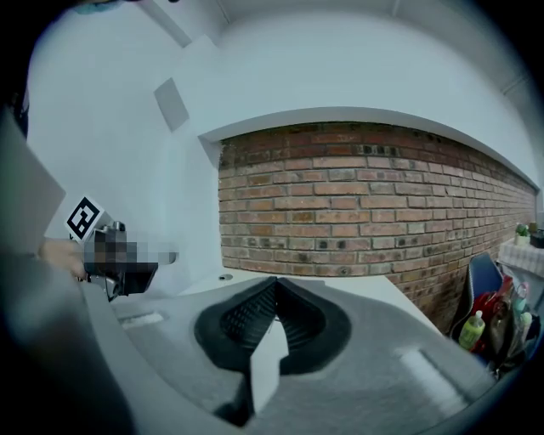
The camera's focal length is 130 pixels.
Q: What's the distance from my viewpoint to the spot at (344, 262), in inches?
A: 19.8 in
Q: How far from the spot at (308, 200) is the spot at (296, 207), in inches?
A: 2.4 in
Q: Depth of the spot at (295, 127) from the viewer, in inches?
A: 21.4 in
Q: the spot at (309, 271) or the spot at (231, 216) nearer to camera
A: the spot at (309, 271)
